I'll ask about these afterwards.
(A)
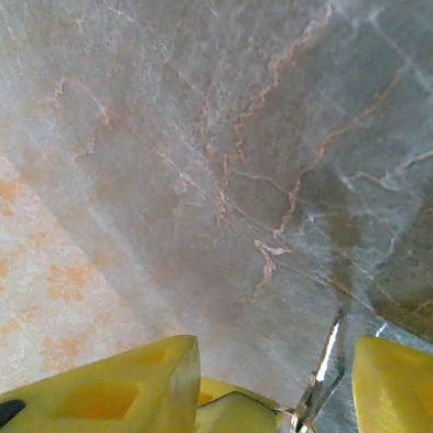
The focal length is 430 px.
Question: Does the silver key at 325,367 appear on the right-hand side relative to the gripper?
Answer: Yes

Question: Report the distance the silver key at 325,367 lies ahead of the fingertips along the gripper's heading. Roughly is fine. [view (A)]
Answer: 1 cm from the fingertips.

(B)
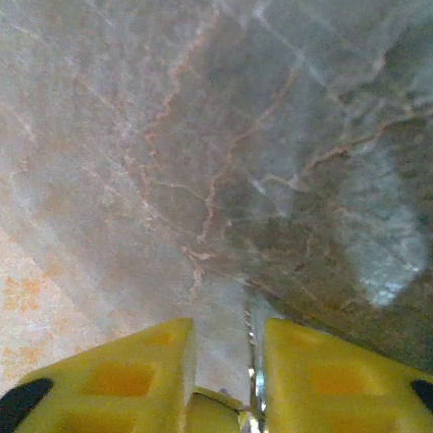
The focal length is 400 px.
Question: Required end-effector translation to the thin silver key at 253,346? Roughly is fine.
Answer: To get to the thin silver key at 253,346: 1 cm to the right, 2 cm down and 1 cm forward.

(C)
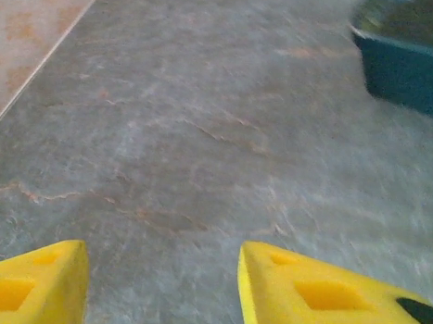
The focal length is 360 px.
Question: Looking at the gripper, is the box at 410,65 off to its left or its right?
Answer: Hmm, right.

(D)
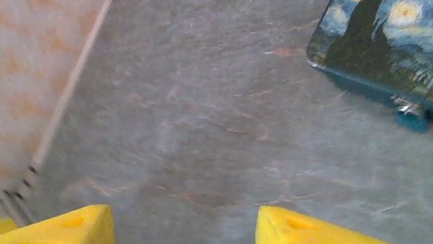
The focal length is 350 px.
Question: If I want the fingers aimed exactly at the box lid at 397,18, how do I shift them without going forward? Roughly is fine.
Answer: Adjust 16 cm to the right and 1 cm up.

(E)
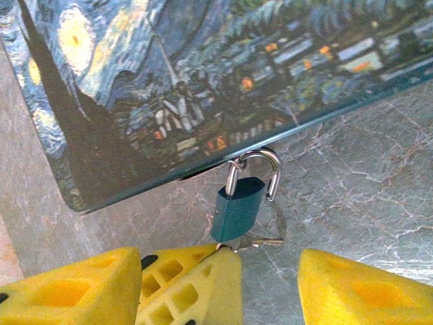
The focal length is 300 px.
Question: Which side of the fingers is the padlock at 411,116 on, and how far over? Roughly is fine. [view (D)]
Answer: Best guess: 18 cm to the right.

